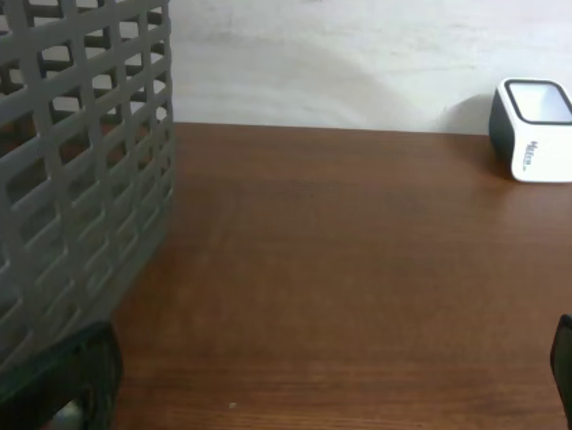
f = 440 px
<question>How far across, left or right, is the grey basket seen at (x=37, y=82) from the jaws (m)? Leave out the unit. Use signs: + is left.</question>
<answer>0.134</answer>
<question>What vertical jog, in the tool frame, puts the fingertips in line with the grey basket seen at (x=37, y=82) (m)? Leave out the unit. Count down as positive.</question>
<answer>-0.028</answer>
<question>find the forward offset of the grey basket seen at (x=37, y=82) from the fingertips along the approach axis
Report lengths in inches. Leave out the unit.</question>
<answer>4.8</answer>
